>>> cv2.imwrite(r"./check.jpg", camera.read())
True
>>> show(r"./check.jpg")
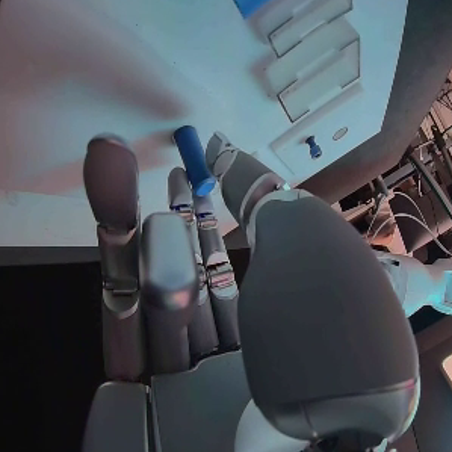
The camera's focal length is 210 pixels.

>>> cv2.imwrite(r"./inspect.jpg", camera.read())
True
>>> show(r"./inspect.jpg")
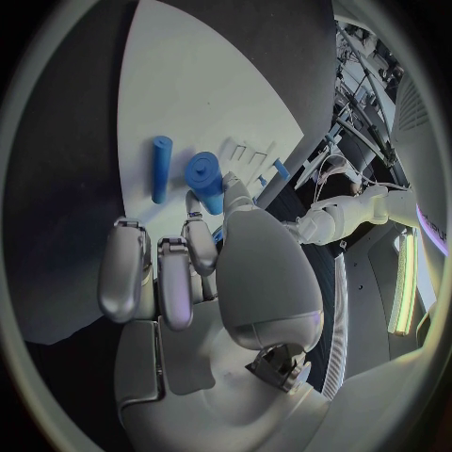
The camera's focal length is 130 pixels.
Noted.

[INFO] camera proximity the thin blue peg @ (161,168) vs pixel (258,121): the thin blue peg @ (161,168)
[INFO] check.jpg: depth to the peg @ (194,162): 12.3 centimetres
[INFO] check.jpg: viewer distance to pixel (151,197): 21.0 centimetres
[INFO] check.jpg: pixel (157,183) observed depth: 19.4 centimetres
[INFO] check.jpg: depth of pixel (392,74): 15.2 centimetres
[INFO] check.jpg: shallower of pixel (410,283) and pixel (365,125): pixel (365,125)
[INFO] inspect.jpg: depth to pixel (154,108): 6.3 centimetres
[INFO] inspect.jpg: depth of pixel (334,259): 208.6 centimetres
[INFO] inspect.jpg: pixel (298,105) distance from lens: 15.6 centimetres
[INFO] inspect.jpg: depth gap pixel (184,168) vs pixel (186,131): 3.0 centimetres
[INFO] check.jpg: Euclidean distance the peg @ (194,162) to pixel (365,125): 25.9 centimetres
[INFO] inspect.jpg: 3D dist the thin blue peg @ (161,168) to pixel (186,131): 3.3 centimetres
